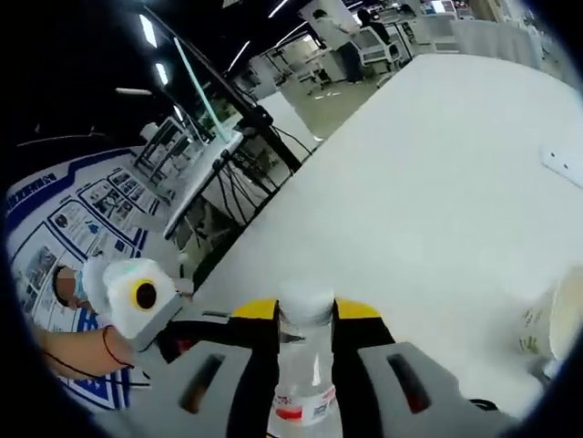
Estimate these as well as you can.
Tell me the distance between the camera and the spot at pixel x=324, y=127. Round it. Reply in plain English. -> It's about 234 cm away.
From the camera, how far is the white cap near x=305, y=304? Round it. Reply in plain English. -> 10 cm, roughly.
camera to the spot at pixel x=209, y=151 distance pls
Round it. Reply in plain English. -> Maybe 44 cm.
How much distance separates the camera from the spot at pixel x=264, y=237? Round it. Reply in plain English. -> That's 35 cm.
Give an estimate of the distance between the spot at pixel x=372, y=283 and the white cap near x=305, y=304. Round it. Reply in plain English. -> That's roughly 12 cm.
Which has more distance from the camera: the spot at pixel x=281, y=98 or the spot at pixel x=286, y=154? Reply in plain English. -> The spot at pixel x=281, y=98, by depth.
